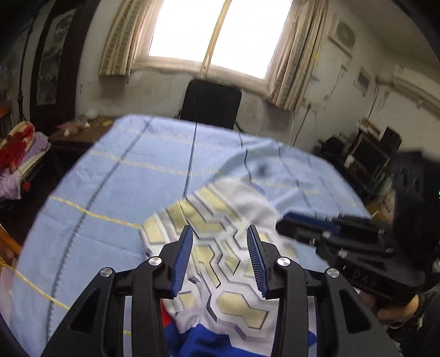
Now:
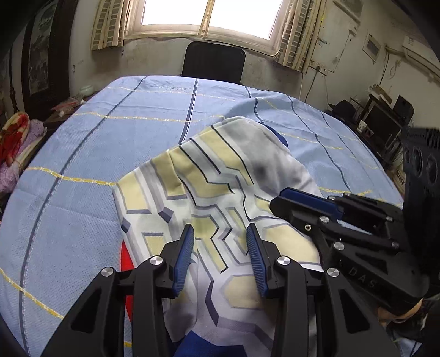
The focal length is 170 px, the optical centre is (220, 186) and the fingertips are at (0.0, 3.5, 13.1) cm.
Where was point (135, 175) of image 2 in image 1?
[154, 219]
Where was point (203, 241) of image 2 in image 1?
[204, 264]
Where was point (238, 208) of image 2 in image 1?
[228, 240]
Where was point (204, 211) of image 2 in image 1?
[204, 242]
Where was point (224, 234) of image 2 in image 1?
[218, 259]
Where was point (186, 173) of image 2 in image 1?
[190, 216]
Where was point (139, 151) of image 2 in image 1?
[152, 198]
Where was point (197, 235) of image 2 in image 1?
[199, 259]
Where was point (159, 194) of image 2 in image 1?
[171, 231]
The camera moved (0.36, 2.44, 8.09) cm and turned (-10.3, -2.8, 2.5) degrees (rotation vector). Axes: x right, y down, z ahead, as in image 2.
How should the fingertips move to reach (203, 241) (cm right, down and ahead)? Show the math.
Match in image 1: (204, 264)
Lens distortion: too large to triangulate
Estimated depth ~ 11.5 cm
Right of the camera ~ -1.2 cm
Down from the camera ~ 3.9 cm
Offset = (right, down, depth) - fingertips = (-1.2, 3.9, 11.5) - (0.0, 3.5, 13.1) = (-1.2, 0.4, -1.6) cm
Would the fingertips close on that exact spot? yes
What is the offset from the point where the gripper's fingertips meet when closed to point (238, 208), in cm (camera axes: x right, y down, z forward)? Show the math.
Match in image 1: (228, 240)
Lens distortion: small
Without the rotation = (228, 240) rotated by (10.3, 2.8, -2.5) degrees = (238, 207)
Disparity in y = 207 - 208 = -1 px, too small to triangulate
Estimated depth ~ 13.0 cm
Right of the camera = (x - centre x) * depth / focal length = (238 - 220) * 13.0 / 170 = 1.4 cm
Down from the camera = (y - centre y) * depth / focal length = (208 - 186) * 13.0 / 170 = 1.7 cm
Offset = (right, down, depth) - fingertips = (1.4, 1.7, 13.0) - (0.0, 3.5, 13.1) = (1.4, -1.8, -0.1) cm
Would the fingertips close on that exact spot? maybe
